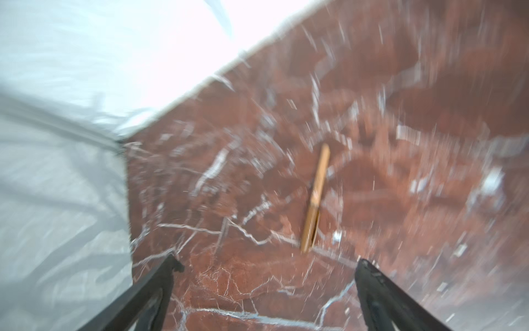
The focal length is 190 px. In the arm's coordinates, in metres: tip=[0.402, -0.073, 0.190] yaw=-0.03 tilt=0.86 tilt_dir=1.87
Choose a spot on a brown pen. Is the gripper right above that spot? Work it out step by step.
Brown pen: at (313, 213)
Where the gripper would land: (308, 248)
Error right in the picture ≈ 0.012 m
Error up in the picture ≈ 0.041 m
Picture right, in the arm's axes = (cos(yaw), sin(yaw)) = (cos(-0.03), sin(-0.03)) = (1.000, -0.030)
Picture up, in the arm's axes = (-sin(yaw), cos(yaw)) = (0.030, 1.000)
Move = error right × picture right + error up × picture up = 0.012 × (1.000, -0.030) + 0.041 × (0.030, 1.000) = (0.013, 0.041) m
Target = tip + move = (0.402, -0.073) + (0.013, 0.041) = (0.415, -0.032) m
Length of the move = √(0.013² + 0.041²) = 0.043 m
Lined up (within 0.02 m)? 0.043 ≥ 0.02, so no
